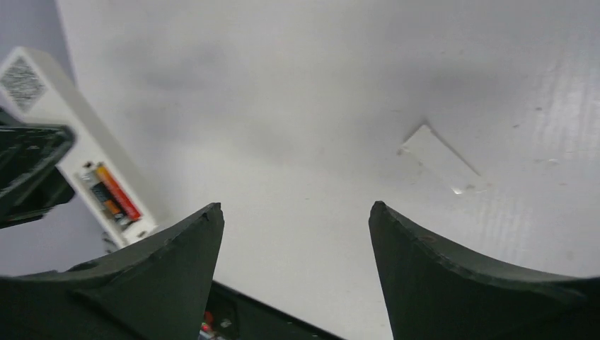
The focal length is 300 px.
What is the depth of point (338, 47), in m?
0.268
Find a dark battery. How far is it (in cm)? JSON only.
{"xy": [113, 209], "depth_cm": 19.8}
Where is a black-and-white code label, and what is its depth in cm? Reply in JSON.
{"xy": [23, 86], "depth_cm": 19.9}
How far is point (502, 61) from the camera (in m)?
0.207
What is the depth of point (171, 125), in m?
0.435
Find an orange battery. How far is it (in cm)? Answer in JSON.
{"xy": [102, 173], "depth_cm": 19.7}
